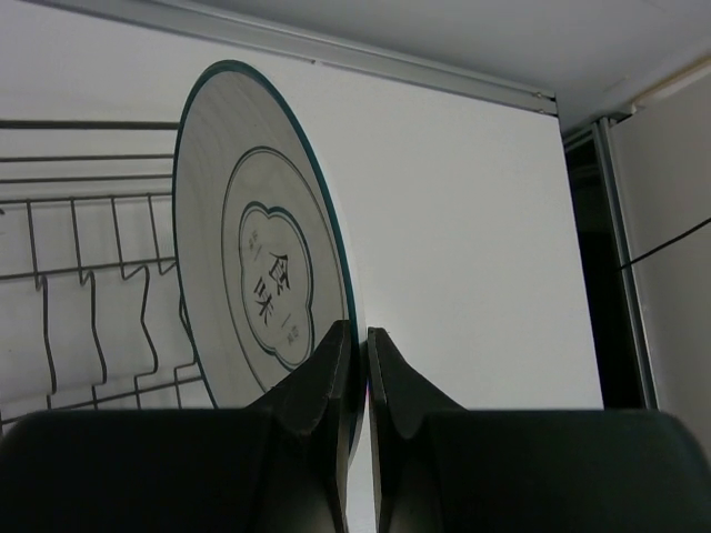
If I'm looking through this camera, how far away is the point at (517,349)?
Approximately 55.5 cm
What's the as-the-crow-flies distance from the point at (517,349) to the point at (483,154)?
Approximately 26.6 cm
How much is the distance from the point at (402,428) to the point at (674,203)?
Approximately 85.9 cm
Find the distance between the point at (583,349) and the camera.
Approximately 60.4 cm
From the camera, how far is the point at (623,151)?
Approximately 81.2 cm
